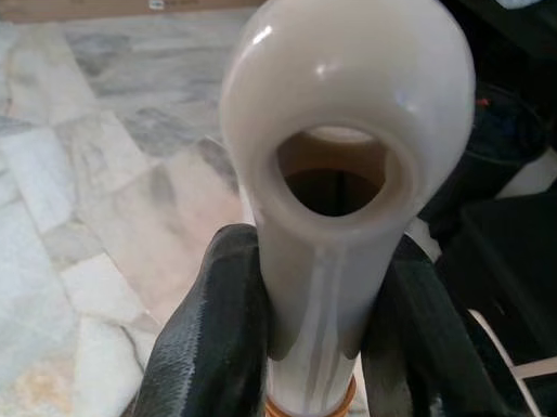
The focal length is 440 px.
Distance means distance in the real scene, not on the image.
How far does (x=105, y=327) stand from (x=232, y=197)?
0.410 m

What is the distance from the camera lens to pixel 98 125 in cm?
115.9

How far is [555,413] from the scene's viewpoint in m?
0.852

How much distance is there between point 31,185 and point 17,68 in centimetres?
45.8

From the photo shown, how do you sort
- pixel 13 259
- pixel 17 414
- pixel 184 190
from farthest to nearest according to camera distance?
pixel 184 190
pixel 13 259
pixel 17 414

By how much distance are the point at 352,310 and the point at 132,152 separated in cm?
112.2

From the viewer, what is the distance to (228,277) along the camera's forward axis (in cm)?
7.1

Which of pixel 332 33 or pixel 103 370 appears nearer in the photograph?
pixel 332 33

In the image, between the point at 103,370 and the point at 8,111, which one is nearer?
the point at 103,370

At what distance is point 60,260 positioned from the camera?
909 mm

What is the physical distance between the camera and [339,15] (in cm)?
6.1

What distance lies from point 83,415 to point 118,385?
7.1cm

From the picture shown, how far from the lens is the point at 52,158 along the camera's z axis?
3.511 feet

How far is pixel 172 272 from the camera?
0.925m

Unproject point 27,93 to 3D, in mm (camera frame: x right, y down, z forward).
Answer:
(-682, -312, 1204)

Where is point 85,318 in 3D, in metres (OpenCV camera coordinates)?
(-0.372, 0.214, 0.842)

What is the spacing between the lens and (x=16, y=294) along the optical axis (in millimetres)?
859

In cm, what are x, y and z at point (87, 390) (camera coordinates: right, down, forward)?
(-33.9, 32.3, 77.0)

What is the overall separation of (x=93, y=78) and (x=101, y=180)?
395mm

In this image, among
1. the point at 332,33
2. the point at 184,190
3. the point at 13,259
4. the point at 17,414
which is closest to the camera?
the point at 332,33

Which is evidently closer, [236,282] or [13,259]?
[236,282]

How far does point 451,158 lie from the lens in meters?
0.062
